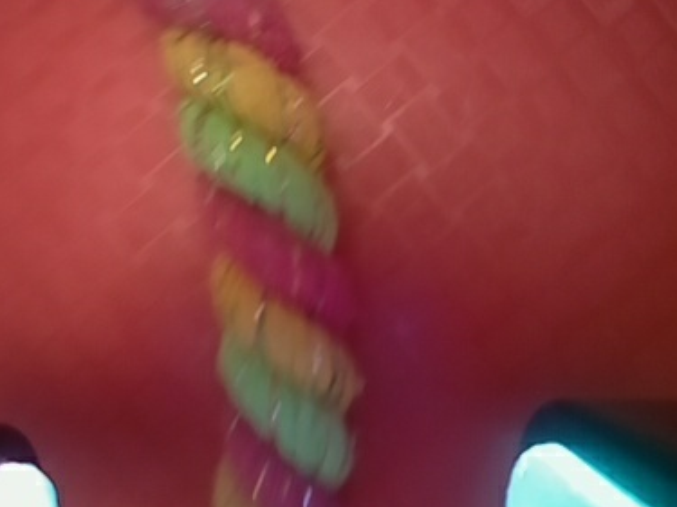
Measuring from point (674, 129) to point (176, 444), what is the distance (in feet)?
0.289

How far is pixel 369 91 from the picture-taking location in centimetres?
8.8

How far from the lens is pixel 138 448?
0.298ft

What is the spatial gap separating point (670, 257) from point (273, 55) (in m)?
0.065

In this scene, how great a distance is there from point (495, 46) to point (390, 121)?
18 millimetres

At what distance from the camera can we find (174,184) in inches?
3.43

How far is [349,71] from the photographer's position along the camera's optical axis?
87mm

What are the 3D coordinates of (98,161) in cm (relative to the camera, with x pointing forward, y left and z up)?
(8.6, 3.6, 1.4)

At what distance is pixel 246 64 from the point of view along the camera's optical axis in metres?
0.074

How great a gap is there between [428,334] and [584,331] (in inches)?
0.90

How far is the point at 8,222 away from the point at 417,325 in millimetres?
65

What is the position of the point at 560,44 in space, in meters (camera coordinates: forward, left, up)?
(0.089, -0.032, 0.030)

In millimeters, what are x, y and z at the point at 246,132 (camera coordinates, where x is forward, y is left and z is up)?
(74, 11, 15)

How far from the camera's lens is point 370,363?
91mm

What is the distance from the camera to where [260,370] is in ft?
0.252

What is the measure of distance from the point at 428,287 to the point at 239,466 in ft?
0.123

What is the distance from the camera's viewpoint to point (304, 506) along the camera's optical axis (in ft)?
0.261

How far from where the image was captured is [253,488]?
0.258ft
